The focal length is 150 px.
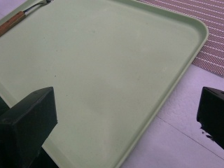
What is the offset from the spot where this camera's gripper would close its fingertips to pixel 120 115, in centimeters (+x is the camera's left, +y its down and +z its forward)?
(-0.1, 3.1, 7.3)

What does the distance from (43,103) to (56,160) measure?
11.3 centimetres

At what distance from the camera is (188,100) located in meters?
0.181

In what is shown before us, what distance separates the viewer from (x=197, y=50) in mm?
199

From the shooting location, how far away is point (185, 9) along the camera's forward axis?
25.7 cm

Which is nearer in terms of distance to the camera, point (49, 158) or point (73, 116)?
point (49, 158)

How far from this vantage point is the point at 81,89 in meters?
0.214

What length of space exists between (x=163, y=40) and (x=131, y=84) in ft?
0.289

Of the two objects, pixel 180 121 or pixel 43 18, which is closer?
pixel 180 121

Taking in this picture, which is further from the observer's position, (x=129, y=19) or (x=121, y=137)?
(x=129, y=19)

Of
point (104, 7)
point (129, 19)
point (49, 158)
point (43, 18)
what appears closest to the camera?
point (49, 158)

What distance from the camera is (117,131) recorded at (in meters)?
0.176

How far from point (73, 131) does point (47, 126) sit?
10.7 cm

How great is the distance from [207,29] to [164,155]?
0.583 ft

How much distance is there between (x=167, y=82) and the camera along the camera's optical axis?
19.5 centimetres

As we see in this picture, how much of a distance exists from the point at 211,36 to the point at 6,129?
10.24 inches

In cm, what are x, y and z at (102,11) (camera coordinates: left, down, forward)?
(2.0, -14.0, 29.3)

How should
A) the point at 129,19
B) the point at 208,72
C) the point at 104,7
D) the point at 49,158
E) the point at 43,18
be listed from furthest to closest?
the point at 43,18
the point at 104,7
the point at 129,19
the point at 208,72
the point at 49,158

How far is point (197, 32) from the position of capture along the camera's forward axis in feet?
0.730

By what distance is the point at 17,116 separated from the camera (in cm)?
6.3

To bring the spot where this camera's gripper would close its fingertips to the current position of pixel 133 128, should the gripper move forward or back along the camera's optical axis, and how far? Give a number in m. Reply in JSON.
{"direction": "forward", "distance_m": 0.062}

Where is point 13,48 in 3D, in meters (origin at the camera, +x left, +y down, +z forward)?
(0.187, -0.067, 0.288)

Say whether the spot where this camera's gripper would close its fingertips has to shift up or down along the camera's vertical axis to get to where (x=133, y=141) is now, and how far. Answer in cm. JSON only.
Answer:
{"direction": "down", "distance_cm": 5.5}

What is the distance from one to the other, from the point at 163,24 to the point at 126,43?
6.8 centimetres

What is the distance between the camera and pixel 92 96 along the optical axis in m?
0.205

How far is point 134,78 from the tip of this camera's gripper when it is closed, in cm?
9.8

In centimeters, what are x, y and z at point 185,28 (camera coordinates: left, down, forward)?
(-11.3, -8.5, 23.1)
